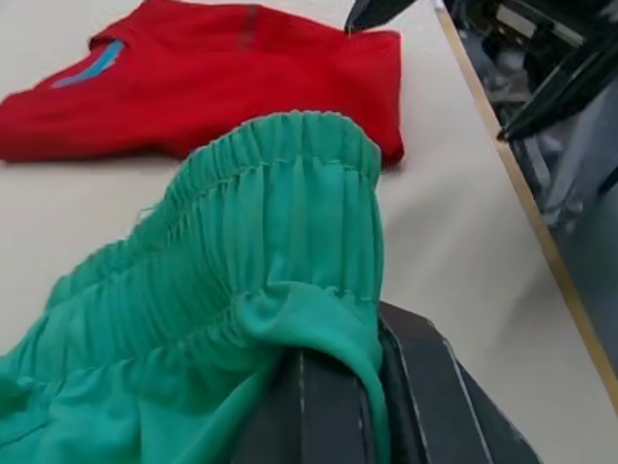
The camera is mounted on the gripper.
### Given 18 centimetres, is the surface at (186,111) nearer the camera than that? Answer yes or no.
no

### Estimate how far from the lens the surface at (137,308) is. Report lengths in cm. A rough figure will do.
12

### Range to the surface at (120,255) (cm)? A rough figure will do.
14

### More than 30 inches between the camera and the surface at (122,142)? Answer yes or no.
no

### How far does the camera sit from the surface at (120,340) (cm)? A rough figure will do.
12

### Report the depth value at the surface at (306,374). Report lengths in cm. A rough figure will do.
7

